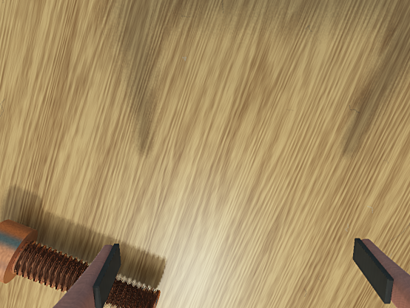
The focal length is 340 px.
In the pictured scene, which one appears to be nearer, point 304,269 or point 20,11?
point 20,11

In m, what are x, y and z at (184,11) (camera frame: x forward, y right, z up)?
(0.174, -0.010, 0.073)

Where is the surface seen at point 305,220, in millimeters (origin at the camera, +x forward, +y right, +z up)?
(201, 60, -39)

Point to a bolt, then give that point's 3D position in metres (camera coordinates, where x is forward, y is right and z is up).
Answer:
(52,268), at (0.193, -0.084, -0.063)

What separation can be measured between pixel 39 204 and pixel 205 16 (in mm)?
144

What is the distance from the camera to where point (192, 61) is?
18.0 centimetres

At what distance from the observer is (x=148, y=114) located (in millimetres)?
189

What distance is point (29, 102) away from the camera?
0.19 m

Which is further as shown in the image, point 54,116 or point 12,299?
point 12,299

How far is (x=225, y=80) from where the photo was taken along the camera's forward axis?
182mm

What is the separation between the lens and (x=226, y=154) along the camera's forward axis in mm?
193

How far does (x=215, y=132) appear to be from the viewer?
0.19 meters

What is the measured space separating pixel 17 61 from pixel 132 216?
0.348ft

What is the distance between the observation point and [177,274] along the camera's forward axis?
0.21 meters

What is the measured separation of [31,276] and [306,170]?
165 mm

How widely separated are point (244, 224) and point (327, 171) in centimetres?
5.7

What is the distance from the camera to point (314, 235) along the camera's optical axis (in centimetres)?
20.4
